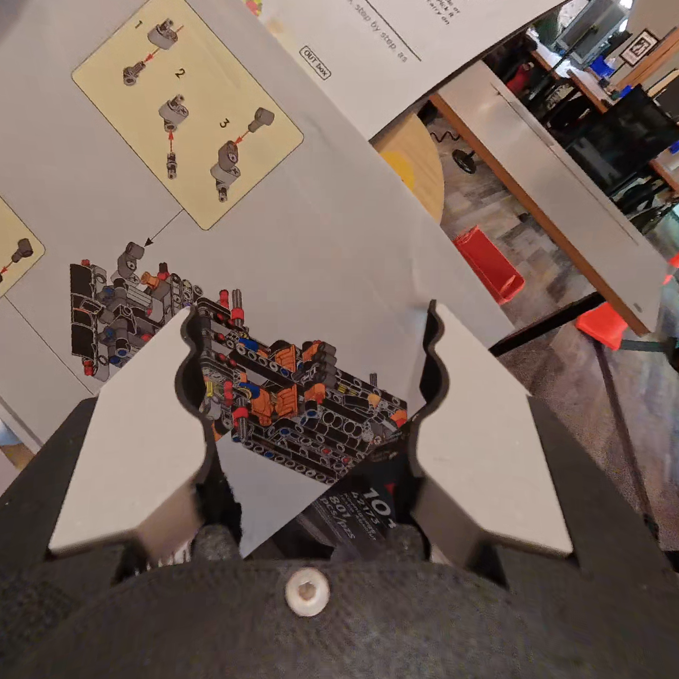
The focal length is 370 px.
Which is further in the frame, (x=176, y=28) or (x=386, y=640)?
(x=176, y=28)

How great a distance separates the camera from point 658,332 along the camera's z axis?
11.650 feet

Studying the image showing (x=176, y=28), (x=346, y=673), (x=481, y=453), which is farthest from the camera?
(x=176, y=28)

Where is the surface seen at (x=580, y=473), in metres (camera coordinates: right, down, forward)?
(0.045, 0.026, 0.074)

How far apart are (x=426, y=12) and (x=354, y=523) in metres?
0.265

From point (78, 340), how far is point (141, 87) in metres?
0.107

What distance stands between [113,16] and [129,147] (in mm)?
52

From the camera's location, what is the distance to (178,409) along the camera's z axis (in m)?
0.081

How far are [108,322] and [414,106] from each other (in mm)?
156

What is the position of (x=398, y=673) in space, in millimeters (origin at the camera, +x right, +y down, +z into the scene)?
(7, 39, 43)

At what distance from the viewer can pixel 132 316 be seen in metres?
0.147

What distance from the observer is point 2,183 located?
5.59 inches

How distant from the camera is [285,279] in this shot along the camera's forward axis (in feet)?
0.482

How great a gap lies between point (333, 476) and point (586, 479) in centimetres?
10.3

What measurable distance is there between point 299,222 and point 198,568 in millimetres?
124

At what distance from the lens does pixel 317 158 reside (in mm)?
144

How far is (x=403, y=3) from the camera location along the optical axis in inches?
6.14

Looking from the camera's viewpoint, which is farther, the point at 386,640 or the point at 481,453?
the point at 481,453

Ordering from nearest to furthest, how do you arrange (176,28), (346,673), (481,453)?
(346,673), (481,453), (176,28)

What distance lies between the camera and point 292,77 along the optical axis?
142 mm

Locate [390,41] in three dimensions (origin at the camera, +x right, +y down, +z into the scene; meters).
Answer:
(0.020, -0.123, 0.152)

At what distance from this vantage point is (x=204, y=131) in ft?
0.468

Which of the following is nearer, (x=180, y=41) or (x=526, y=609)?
(x=526, y=609)
